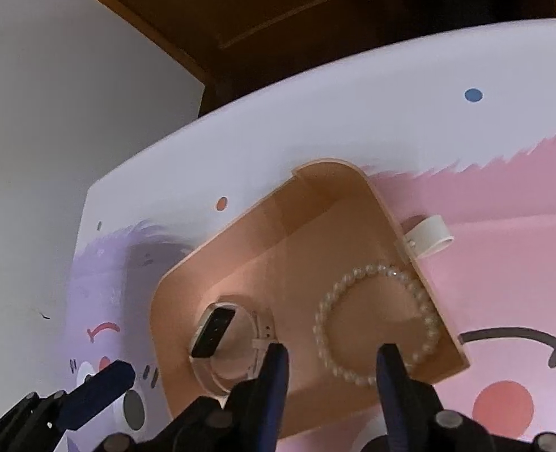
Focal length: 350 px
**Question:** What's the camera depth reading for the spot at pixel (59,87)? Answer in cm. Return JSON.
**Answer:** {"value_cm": 87.9}

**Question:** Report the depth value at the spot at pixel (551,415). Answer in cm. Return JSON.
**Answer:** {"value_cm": 11.4}

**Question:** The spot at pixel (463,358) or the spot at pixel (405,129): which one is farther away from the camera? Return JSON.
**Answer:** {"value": "spot at pixel (405,129)"}

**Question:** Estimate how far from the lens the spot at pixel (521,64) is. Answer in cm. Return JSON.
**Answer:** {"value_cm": 18.4}

